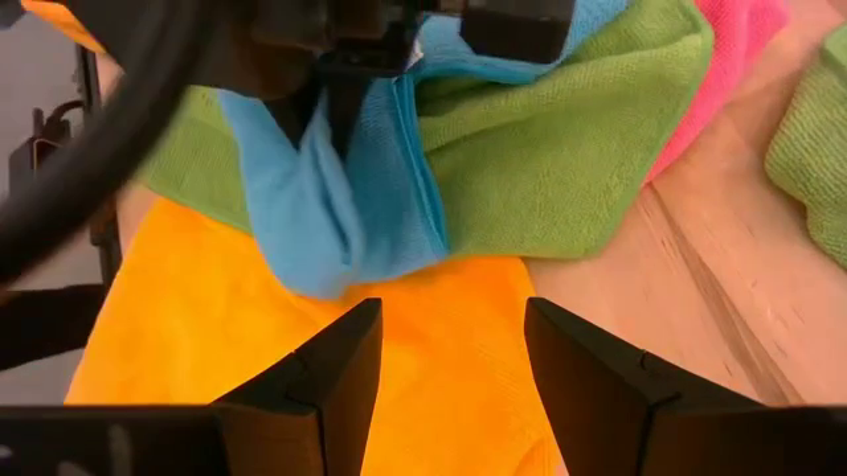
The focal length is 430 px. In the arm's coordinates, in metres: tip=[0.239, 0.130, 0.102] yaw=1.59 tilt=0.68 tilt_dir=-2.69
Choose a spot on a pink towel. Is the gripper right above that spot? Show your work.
Pink towel: at (748, 20)
Going straight down, the gripper lands at: (511, 330)
Error right in the image ≈ 0.113 m
Error up in the image ≈ 0.130 m
Image right, in the arm's axes = (cos(yaw), sin(yaw)) = (cos(1.59), sin(1.59)) = (-0.019, 1.000)
Image up, in the arm's axes = (-sin(yaw), cos(yaw)) = (-1.000, -0.019)
Move = error right × image right + error up × image up = 0.113 × (-0.019, 1.000) + 0.130 × (-1.000, -0.019) = (-0.132, 0.111) m
New position = tip + move = (0.239, 0.130) + (-0.132, 0.111) = (0.107, 0.241) m
Length of the move = √((-0.132)² + 0.111²) = 0.172 m
Lined up (within 0.02 m)? 0.172 ≥ 0.02, so no
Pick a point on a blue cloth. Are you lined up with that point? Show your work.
Blue cloth: at (346, 216)
Going straight down, the gripper lands at: (511, 330)
Error right in the image ≈ -0.065 m
Error up in the image ≈ 0.050 m
Image right, in the arm's axes = (cos(yaw), sin(yaw)) = (cos(1.59), sin(1.59)) = (-0.019, 1.000)
Image up, in the arm's axes = (-sin(yaw), cos(yaw)) = (-1.000, -0.019)
Move = error right × image right + error up × image up = -0.065 × (-0.019, 1.000) + 0.050 × (-1.000, -0.019) = (-0.049, -0.066) m
New position = tip + move = (0.239, 0.130) + (-0.049, -0.066) = (0.190, 0.064) m
Length of the move = √((-0.049)² + (-0.066)²) = 0.082 m
Lined up (within 0.02 m)? 0.082 ≥ 0.02, so no
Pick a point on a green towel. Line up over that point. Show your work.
Green towel: at (807, 154)
Going straight down, the gripper lands at: (511, 330)
Error right in the image ≈ 0.127 m
Error up in the image ≈ 0.070 m
Image right, in the arm's axes = (cos(yaw), sin(yaw)) = (cos(1.59), sin(1.59)) = (-0.019, 1.000)
Image up, in the arm's axes = (-sin(yaw), cos(yaw)) = (-1.000, -0.019)
Move = error right × image right + error up × image up = 0.127 × (-0.019, 1.000) + 0.070 × (-1.000, -0.019) = (-0.072, 0.126) m
New position = tip + move = (0.239, 0.130) + (-0.072, 0.126) = (0.167, 0.256) m
Length of the move = √((-0.072)² + 0.126²) = 0.145 m
Lined up already (within 0.02 m)? 0.145 ≥ 0.02, so no
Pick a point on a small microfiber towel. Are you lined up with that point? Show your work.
Small microfiber towel: at (201, 319)
Going straight down, the gripper lands at: (511, 330)
Error right in the image ≈ -0.192 m
Error up in the image ≈ 0.010 m
Image right, in the arm's axes = (cos(yaw), sin(yaw)) = (cos(1.59), sin(1.59)) = (-0.019, 1.000)
Image up, in the arm's axes = (-sin(yaw), cos(yaw)) = (-1.000, -0.019)
Move = error right × image right + error up × image up = -0.192 × (-0.019, 1.000) + 0.010 × (-1.000, -0.019) = (-0.006, -0.192) m
New position = tip + move = (0.239, 0.130) + (-0.006, -0.192) = (0.233, -0.062) m
Length of the move = √((-0.006)² + (-0.192)²) = 0.192 m
Lined up (within 0.02 m)? 0.192 ≥ 0.02, so no
